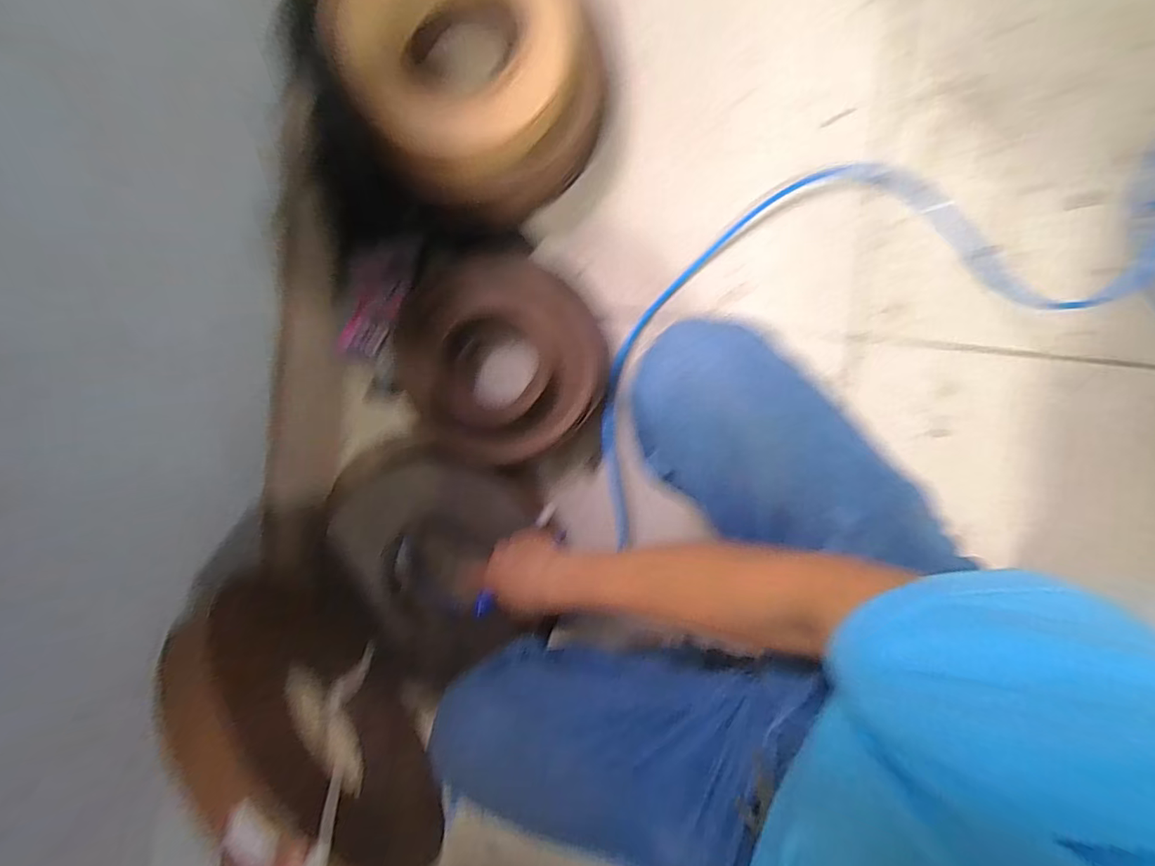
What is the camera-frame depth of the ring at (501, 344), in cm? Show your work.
Opposite edges: (502, 249), (502, 466)
True size parallel to the image plane ≈ 29.9 cm
Apparent size = 466 - 249 = 217 px
Focal length ≈ 530 px
Depth = focal length · true size / apparent size = 530 · 29.9 / 217 = 73.0 cm
